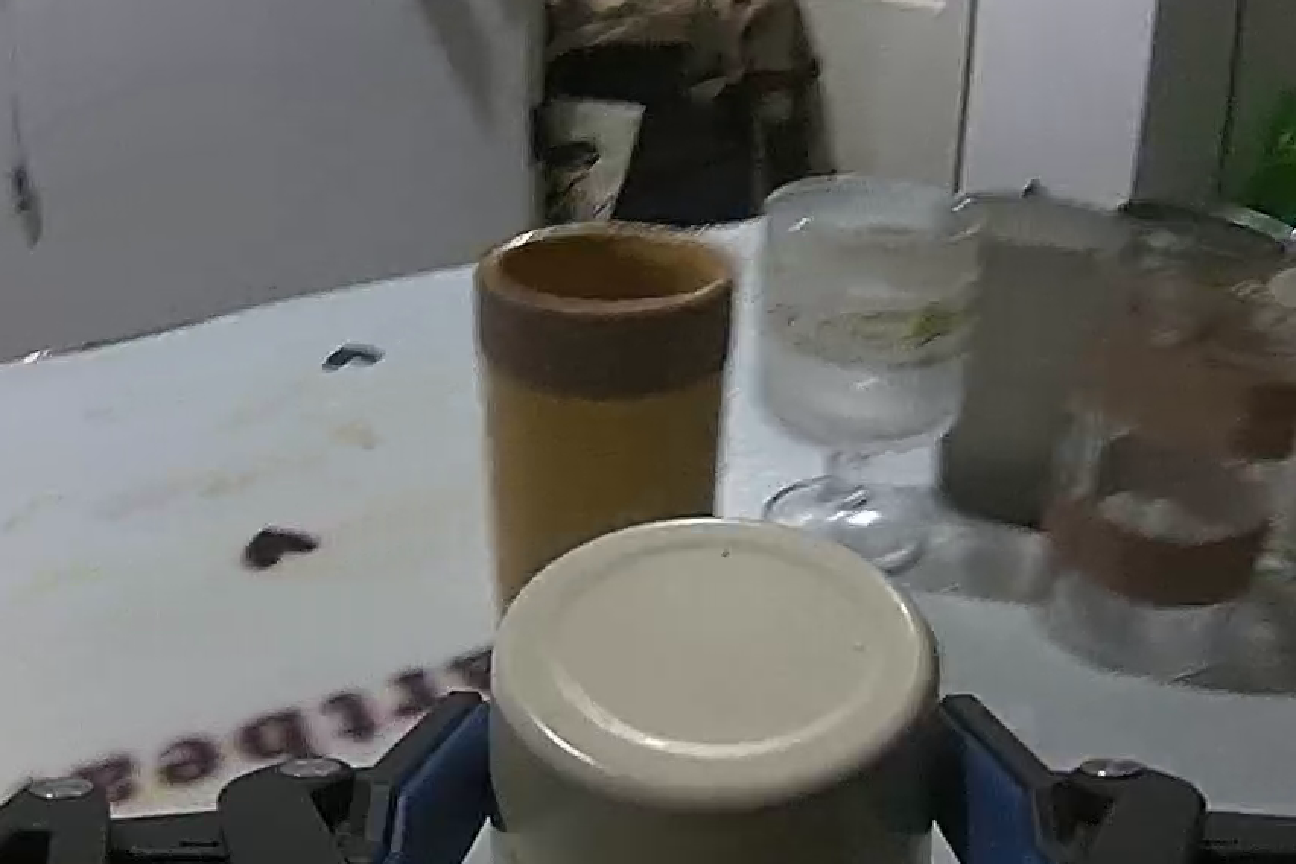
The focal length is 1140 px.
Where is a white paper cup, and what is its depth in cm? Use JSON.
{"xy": [711, 732], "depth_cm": 11.3}
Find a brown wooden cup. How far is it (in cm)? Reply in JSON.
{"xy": [601, 326], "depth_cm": 28.1}
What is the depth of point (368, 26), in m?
1.128
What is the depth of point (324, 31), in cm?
110.3
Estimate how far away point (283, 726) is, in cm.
30.8
